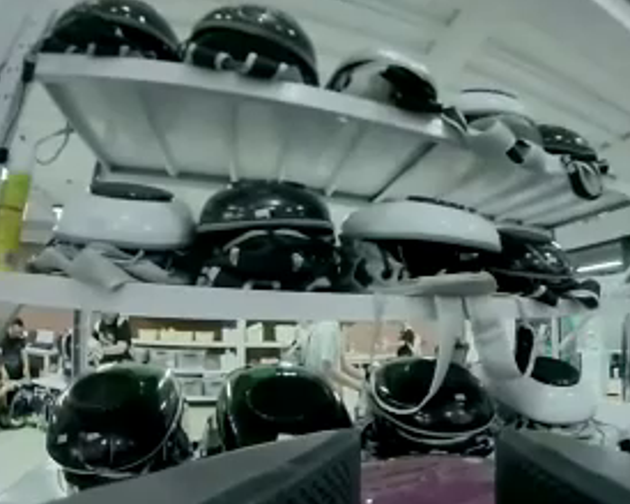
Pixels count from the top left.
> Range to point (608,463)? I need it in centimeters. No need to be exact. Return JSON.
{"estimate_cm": 5}
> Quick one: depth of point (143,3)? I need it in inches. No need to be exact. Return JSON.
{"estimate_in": 28}
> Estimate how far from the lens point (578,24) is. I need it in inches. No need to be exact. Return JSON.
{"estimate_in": 41}
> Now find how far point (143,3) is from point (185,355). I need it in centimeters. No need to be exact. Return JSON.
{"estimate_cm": 503}
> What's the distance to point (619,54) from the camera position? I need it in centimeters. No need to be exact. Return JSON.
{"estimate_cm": 110}
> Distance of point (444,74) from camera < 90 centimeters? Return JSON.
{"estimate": false}
